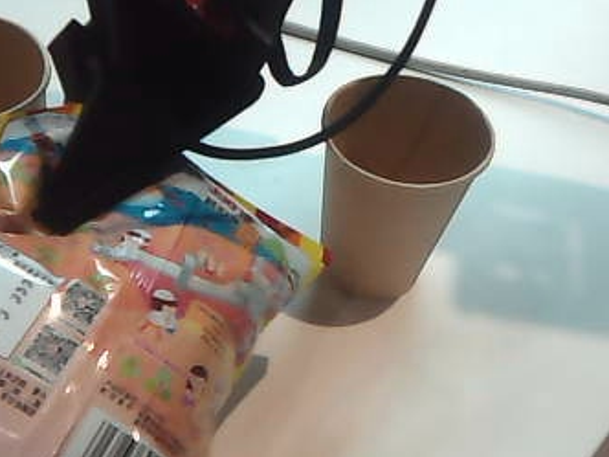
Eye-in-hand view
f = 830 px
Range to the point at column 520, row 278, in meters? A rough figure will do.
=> 0.44 meters
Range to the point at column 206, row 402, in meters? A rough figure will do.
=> 0.26 meters
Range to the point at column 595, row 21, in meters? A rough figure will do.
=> 0.61 meters
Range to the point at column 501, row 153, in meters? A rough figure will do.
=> 0.51 meters
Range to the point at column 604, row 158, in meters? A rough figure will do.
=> 0.51 meters
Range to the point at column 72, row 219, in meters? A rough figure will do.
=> 0.26 meters
